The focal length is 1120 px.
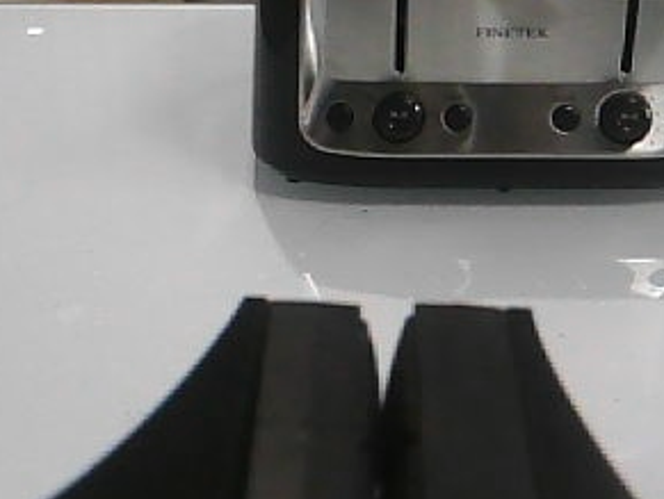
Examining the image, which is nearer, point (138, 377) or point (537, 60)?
point (138, 377)

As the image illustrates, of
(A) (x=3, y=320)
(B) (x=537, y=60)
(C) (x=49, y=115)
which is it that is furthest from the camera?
(C) (x=49, y=115)

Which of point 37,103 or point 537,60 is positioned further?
point 37,103

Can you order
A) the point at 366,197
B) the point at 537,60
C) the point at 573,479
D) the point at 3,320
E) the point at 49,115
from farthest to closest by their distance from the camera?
1. the point at 49,115
2. the point at 366,197
3. the point at 537,60
4. the point at 3,320
5. the point at 573,479

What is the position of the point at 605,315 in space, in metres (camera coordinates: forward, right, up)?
(0.482, 0.118, -0.028)

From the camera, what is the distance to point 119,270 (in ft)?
1.720

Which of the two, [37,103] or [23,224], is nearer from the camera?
[23,224]

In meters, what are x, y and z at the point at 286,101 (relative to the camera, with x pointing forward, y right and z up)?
(0.564, -0.023, 0.075)

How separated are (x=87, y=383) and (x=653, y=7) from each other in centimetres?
31.4

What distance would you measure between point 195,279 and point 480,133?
16.1 cm

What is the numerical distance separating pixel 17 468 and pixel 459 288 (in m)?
0.202

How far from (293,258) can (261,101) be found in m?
0.092

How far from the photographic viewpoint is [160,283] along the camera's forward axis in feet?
1.684

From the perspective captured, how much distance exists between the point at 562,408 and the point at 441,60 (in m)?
0.466

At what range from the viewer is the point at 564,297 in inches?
19.51

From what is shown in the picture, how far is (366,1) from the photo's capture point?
0.536 m

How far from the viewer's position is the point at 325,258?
20.85 inches

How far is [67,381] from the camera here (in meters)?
0.448

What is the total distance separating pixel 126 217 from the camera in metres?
0.570

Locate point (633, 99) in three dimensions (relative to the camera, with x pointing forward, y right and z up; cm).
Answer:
(55.3, 15.2, 7.5)

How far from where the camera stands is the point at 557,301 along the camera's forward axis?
1.620ft

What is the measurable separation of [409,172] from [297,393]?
475mm

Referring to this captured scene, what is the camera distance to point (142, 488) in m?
0.085
